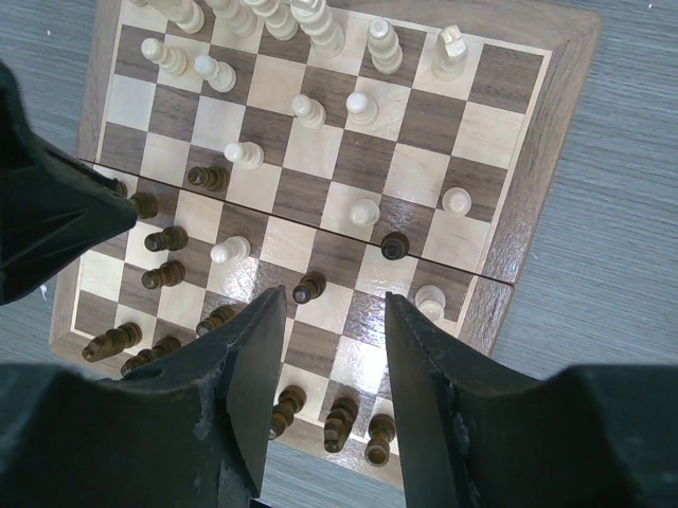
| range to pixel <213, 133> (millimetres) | 249 |
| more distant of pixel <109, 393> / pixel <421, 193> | pixel <421, 193> |
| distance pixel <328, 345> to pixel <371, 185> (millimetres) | 99 |
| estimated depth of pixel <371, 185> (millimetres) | 234 |
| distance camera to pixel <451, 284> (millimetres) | 232 |
